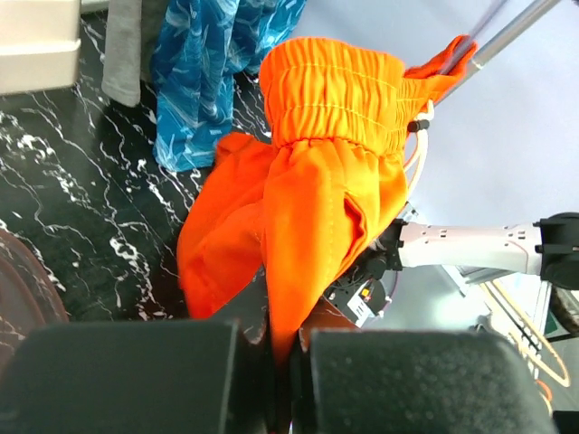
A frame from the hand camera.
Seen from the camera, point column 457, row 290 lies at a depth of 86.0 cm.
Measured from the camera, point column 536, row 14 is 40.2 cm away.
Judging by eye, point column 83, row 33 is 61.9 cm from the camera.
